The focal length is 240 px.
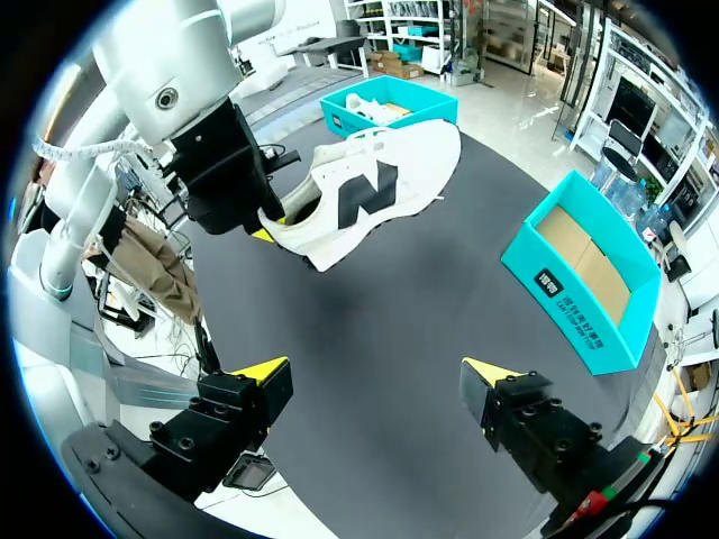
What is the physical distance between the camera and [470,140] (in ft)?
2.11

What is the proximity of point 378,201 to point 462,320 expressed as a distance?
28.3 centimetres

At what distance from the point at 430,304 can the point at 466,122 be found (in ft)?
7.58

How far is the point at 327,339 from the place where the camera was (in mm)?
448

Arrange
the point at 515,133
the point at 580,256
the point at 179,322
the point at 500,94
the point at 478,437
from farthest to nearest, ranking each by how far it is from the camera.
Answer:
the point at 500,94 > the point at 515,133 > the point at 179,322 > the point at 580,256 > the point at 478,437

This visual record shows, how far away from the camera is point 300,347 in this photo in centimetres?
44.7

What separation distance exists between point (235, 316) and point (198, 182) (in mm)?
445

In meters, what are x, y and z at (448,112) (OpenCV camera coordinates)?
(0.217, -0.499, 0.571)

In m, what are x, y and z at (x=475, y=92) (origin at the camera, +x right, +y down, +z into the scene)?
(1.307, -2.446, 2.232)

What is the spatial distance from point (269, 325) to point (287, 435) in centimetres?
24.4

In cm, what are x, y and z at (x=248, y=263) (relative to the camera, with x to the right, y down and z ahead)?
(-33.7, -3.4, 55.2)

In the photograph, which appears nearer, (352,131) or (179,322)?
(352,131)

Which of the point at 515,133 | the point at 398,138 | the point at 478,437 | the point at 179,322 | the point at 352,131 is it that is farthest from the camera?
the point at 515,133

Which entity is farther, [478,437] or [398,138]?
[478,437]

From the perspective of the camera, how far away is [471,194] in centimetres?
54.6

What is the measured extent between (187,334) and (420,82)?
395.1cm

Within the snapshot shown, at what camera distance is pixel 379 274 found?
1.606 ft

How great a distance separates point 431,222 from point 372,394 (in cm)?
38.8

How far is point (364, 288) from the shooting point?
48.2 cm

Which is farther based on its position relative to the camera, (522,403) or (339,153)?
(339,153)

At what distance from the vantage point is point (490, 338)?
0.41m

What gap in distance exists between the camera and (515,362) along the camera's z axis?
1.239 feet

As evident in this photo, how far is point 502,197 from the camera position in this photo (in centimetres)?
53.3
